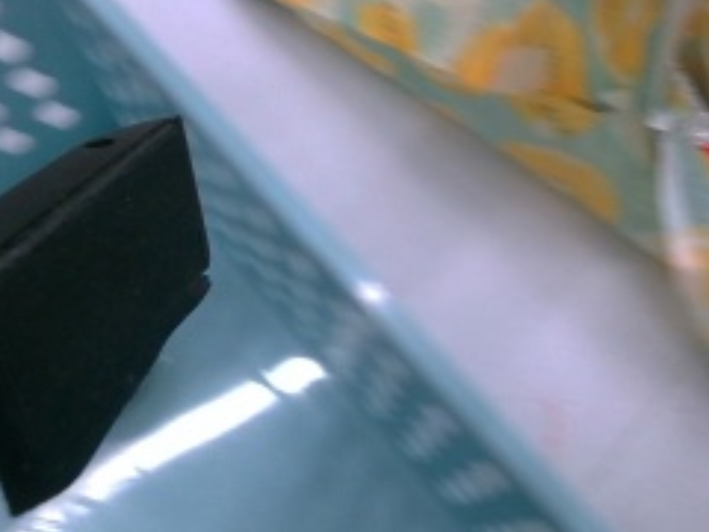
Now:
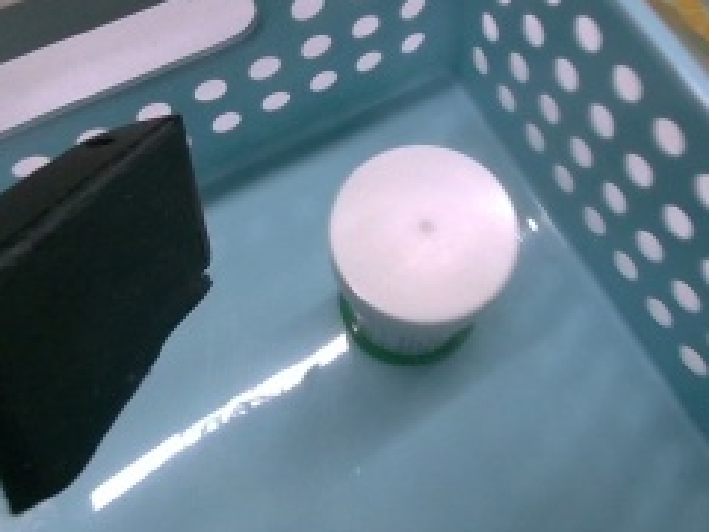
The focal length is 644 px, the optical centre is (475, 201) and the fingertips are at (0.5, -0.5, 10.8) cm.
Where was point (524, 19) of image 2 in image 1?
[135, 86]
